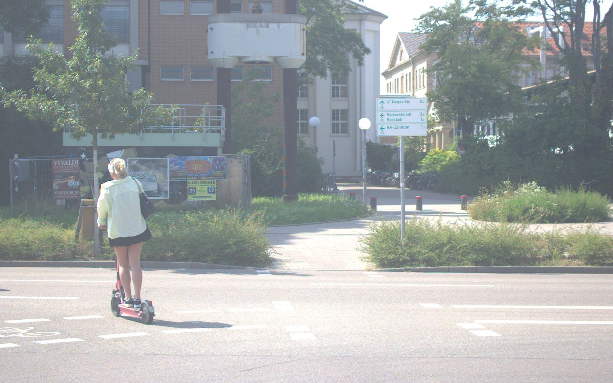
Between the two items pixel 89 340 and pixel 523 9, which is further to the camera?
pixel 523 9

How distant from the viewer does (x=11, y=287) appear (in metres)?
17.6

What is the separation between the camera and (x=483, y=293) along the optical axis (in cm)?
1649

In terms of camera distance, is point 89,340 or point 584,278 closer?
point 89,340

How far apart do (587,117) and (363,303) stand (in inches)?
1549

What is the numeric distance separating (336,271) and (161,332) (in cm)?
936

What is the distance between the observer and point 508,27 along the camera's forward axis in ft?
201

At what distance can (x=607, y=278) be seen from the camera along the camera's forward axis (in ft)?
64.3

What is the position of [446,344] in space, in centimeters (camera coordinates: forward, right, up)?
(1097, 142, -156)

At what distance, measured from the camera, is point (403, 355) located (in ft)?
33.4

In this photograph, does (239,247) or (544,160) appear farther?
(544,160)

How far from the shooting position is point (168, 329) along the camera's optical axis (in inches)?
479

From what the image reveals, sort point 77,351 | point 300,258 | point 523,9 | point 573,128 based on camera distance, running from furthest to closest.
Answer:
1. point 523,9
2. point 573,128
3. point 300,258
4. point 77,351

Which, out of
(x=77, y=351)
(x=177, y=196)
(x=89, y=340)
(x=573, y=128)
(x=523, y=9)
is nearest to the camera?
(x=77, y=351)

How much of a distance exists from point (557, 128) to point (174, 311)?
1599 inches

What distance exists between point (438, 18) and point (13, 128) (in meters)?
27.3

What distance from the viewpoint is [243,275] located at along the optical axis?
19.9 metres

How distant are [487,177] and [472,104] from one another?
586cm

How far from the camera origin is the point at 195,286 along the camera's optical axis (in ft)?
58.6

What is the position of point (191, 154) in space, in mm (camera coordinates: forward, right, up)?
(33287, -3446, 1004)

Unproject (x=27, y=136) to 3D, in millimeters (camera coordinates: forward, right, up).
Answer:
(40141, -10151, 1883)

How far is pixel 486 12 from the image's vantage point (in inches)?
2068

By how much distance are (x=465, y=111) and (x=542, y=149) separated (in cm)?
746
